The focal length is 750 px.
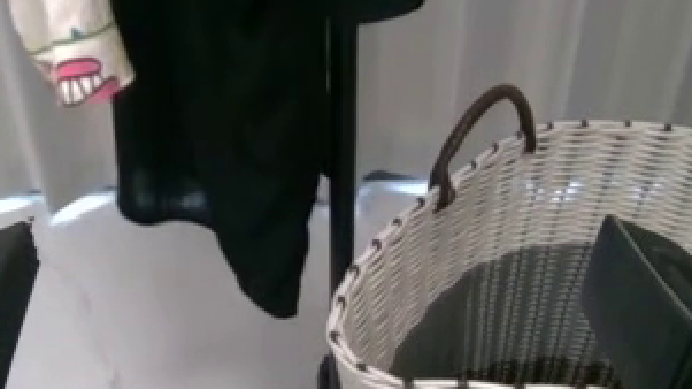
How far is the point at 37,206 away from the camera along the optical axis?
1379 millimetres

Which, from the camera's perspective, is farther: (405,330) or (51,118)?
(51,118)

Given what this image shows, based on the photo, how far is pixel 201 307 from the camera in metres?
1.201

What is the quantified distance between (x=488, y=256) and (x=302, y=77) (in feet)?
0.876

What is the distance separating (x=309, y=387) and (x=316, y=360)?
5.6cm

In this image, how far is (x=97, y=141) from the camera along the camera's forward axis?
52.42 inches

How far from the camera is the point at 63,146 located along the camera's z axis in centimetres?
133.8

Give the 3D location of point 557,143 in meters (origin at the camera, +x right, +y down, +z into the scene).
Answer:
(0.204, -0.047, 0.761)

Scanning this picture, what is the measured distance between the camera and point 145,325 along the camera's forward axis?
1.160 m

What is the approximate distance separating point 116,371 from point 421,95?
0.727 metres

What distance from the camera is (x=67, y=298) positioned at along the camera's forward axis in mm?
1202

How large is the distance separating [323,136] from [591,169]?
0.897 feet

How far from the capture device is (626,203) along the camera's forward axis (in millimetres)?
796

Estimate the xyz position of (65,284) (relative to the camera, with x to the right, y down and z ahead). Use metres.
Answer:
(-0.488, 0.156, 1.229)

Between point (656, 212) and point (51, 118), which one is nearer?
point (656, 212)

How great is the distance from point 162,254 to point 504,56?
27.44 inches

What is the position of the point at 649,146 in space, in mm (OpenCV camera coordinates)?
(294, -45, 769)

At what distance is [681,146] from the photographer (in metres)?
0.764

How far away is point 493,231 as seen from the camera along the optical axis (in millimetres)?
765

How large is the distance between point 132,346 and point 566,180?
697 millimetres
